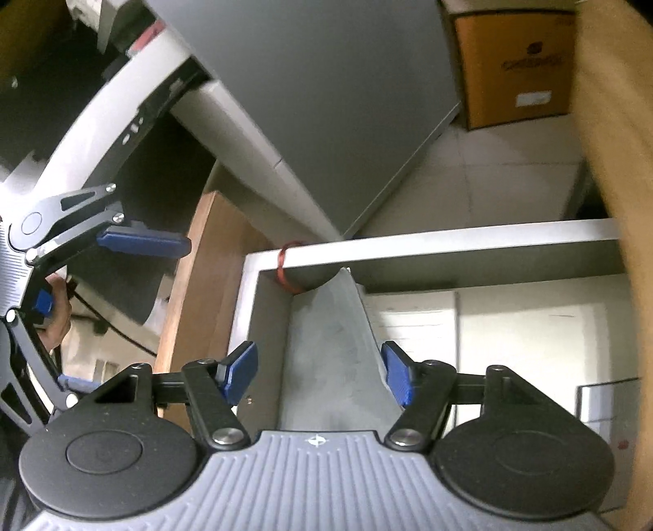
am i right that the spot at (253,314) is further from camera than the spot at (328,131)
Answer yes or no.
No.
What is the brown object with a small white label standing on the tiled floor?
A cardboard box
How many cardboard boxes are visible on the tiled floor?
There is one cardboard box on the tiled floor.
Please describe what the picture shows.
The picture shows a gripper with black and blue fingers above an open drawer containing papers and a grey sheet, with a grey panel and a cardboard box on a tiled floor beyond it.
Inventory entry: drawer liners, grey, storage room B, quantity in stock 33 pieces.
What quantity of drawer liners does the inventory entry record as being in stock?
33 pieces
